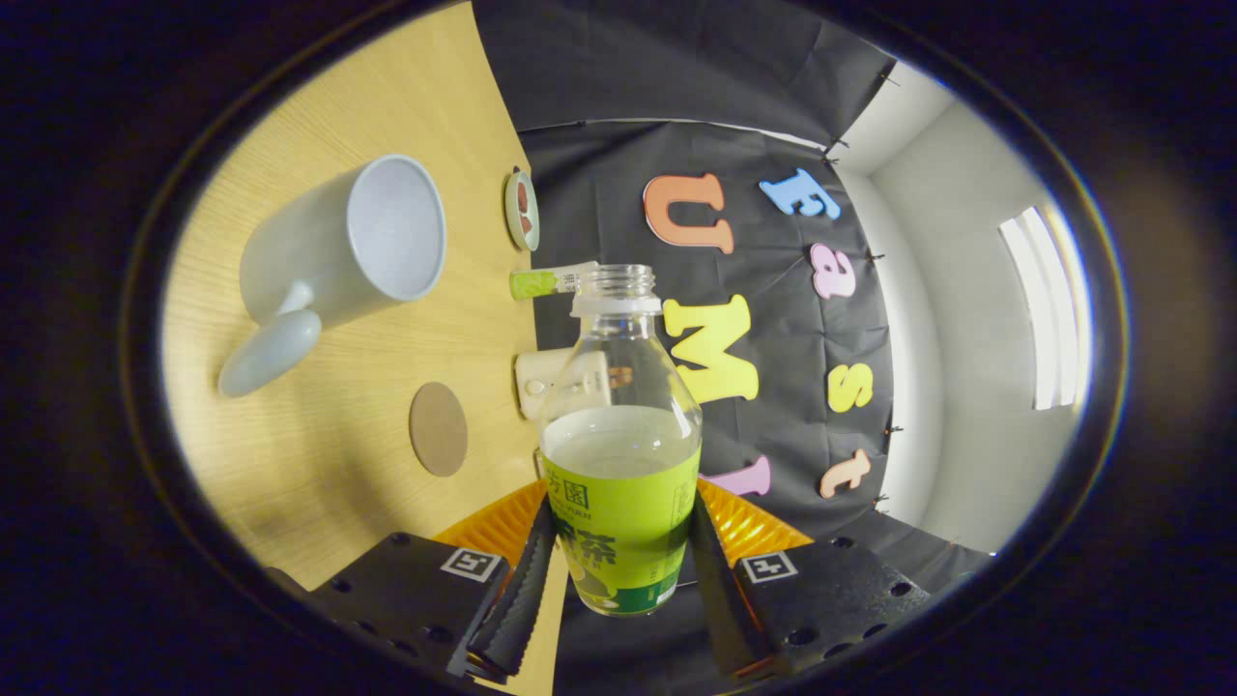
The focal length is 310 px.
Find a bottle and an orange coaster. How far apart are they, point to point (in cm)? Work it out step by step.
Bottle: pixel (620, 419), depth ~ 9.5 cm
Orange coaster: pixel (436, 414), depth ~ 30.4 cm
Offset across the image ~ 22.5 cm
Depth offset = 30.4 - 9.5 = 20.9 cm
Distance = sqrt(offset across the image**2 + depth offset**2) = sqrt(22.5**2 + 20.9**2) = 30.7 cm
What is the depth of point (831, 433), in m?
0.92
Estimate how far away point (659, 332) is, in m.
0.85
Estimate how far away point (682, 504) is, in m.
0.10
